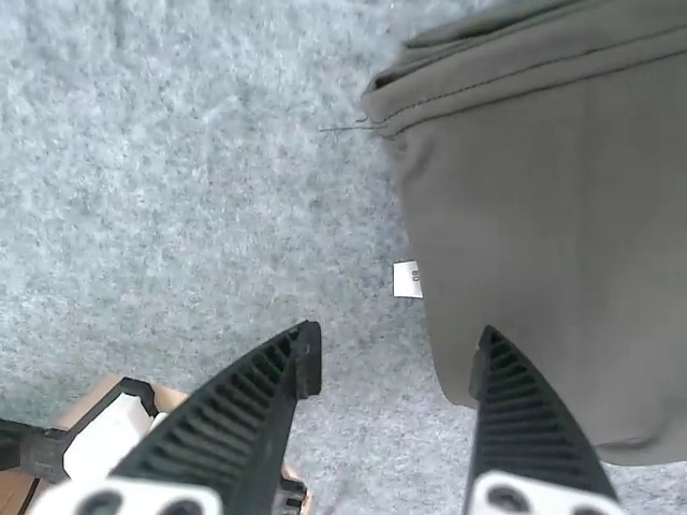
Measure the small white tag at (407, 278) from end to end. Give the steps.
True span ≈ 1.5 cm
Opposite edges: (407, 261), (407, 297)
Span in the image = 297 − 261 = 36 px
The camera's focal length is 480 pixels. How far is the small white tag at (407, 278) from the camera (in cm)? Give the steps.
Distance = focal length × true span / span in the image = 480 × 1.5 / 36 = 20.0 cm
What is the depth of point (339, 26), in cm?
17.4
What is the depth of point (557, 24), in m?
0.143
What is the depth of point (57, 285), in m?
0.228
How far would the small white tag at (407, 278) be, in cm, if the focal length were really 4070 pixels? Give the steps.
Distance = focal length × true span / span in the image = 4070 × 1.5 / 36 = 169.6 cm
